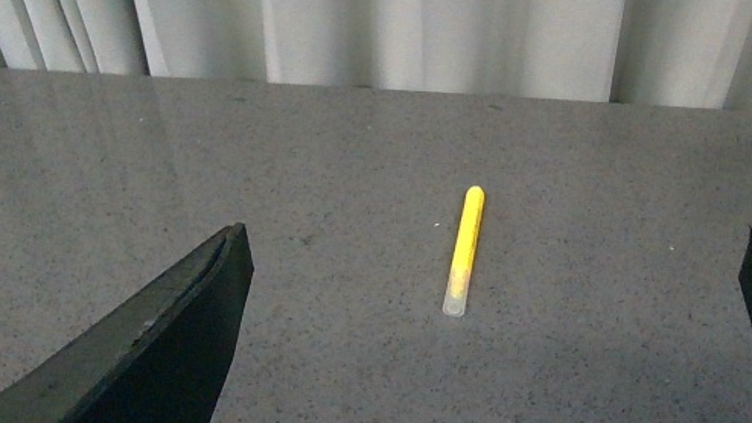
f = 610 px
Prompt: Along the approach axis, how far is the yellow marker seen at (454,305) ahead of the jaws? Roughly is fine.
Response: 23 cm

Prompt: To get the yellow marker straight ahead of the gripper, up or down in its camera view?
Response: Down

